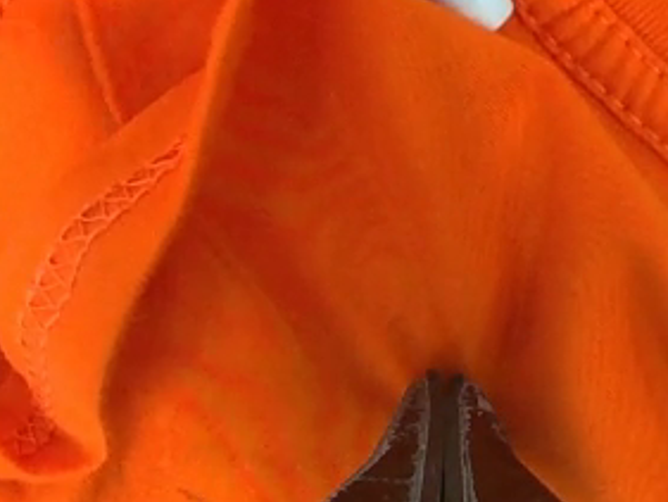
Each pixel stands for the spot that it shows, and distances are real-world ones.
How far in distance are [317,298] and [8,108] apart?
0.181 ft

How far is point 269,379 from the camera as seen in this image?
0.475ft

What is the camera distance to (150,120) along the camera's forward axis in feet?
0.461

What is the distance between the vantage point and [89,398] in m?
0.138

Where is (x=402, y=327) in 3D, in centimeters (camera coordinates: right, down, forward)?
(1.1, 1.2, 14.1)

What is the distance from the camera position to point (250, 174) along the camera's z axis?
0.461 ft

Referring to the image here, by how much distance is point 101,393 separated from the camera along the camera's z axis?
139 mm

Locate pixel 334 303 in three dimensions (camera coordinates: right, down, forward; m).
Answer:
(0.000, 0.008, 0.143)

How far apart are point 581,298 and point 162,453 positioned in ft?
0.225

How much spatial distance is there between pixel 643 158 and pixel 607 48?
1.7 centimetres

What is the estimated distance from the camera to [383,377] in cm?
14.3

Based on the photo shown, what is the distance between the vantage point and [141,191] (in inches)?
5.37

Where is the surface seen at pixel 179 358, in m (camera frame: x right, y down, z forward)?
(-0.023, 0.016, 0.145)

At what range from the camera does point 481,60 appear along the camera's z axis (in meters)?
0.131

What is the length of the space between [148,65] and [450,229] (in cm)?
5.2

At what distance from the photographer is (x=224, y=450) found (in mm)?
146

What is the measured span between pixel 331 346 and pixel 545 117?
4.7cm
